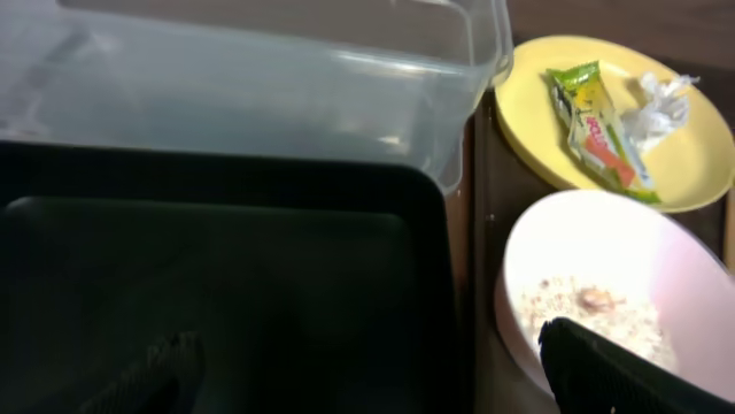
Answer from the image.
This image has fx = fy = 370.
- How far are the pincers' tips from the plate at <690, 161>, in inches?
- Roughly 12.6 in.
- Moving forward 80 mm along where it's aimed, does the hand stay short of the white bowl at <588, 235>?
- Yes.
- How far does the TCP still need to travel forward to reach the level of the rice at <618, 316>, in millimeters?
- Roughly 96 mm.
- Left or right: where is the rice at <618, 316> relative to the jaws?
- Right.
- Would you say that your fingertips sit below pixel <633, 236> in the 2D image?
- Yes.
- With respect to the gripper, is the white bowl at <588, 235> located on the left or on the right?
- Right.
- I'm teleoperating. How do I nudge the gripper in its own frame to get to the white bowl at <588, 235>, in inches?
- 5.3 in to the right, 1.7 in down and 5.0 in forward.
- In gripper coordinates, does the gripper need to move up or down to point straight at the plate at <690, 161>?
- Down.
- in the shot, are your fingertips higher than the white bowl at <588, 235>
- No.
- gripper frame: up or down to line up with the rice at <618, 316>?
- Down.
